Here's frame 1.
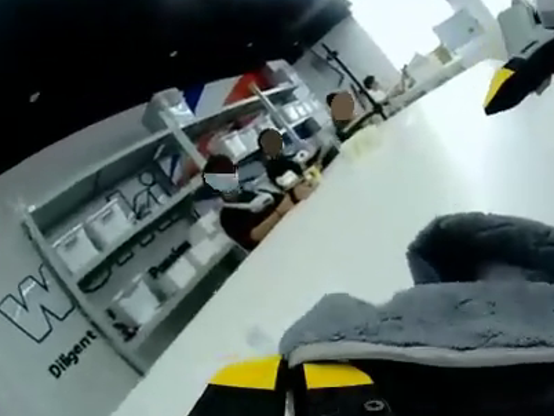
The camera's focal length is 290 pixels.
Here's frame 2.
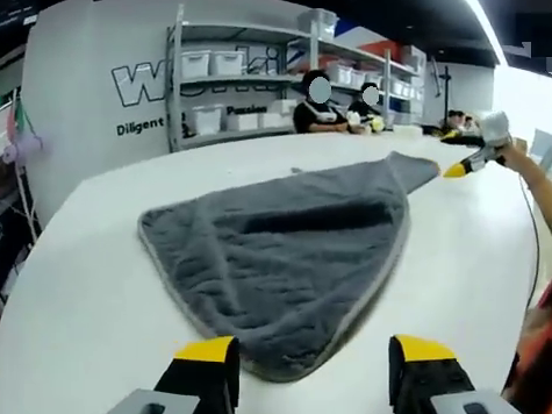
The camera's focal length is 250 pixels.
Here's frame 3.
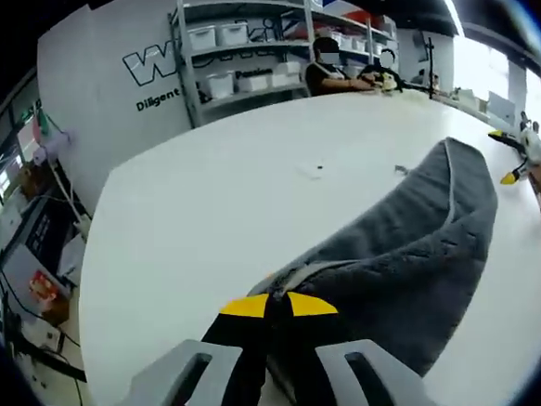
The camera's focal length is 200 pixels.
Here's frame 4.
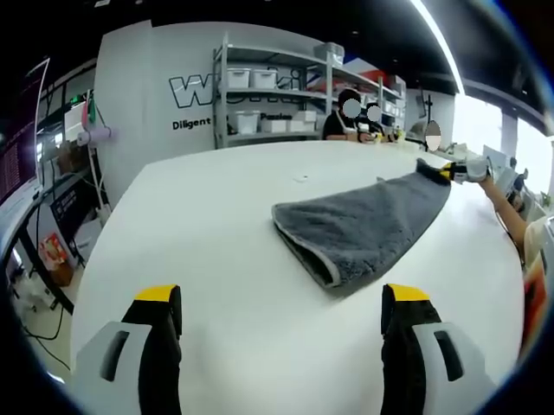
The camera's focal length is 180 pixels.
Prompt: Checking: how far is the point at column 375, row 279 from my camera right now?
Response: 0.17 m

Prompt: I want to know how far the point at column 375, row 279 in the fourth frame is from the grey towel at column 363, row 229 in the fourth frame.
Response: 0.08 m

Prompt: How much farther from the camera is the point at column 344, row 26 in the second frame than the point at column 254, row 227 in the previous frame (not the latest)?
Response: 2.98 m

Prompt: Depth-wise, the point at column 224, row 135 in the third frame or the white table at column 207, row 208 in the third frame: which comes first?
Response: the white table at column 207, row 208 in the third frame

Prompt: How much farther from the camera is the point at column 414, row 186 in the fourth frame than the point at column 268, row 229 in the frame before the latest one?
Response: 0.16 m

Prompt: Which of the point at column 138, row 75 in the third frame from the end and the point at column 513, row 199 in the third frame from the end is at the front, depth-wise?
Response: the point at column 513, row 199 in the third frame from the end

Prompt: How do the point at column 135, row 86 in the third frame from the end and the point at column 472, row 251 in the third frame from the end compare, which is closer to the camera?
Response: the point at column 472, row 251 in the third frame from the end

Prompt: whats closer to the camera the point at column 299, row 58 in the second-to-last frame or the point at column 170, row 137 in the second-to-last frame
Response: the point at column 170, row 137 in the second-to-last frame

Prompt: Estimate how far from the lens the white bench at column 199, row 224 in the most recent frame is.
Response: 0.26 m

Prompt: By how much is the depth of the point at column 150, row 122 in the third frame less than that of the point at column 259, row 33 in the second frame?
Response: 0.35 m

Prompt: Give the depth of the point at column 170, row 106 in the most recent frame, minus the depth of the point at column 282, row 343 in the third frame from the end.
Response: 1.68 m

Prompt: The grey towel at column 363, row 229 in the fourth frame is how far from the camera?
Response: 0.23 m

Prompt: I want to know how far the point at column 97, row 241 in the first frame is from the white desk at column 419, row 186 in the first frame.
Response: 1.99 m

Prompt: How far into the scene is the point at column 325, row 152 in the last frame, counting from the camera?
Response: 0.77 m

